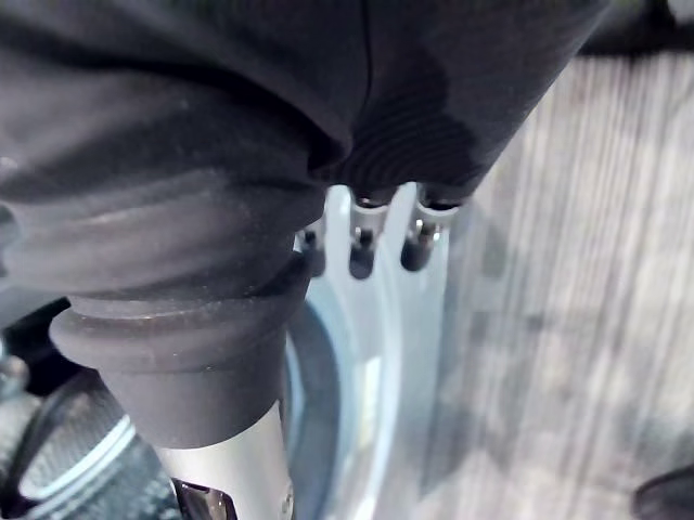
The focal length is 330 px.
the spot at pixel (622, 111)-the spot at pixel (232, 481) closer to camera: the spot at pixel (232, 481)
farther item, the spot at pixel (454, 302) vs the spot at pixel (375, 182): the spot at pixel (454, 302)
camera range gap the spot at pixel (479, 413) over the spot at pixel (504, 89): 46.4cm
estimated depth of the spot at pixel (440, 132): 7.7cm
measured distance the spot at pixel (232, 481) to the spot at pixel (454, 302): 49.0cm
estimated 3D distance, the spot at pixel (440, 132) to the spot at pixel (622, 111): 49.0cm
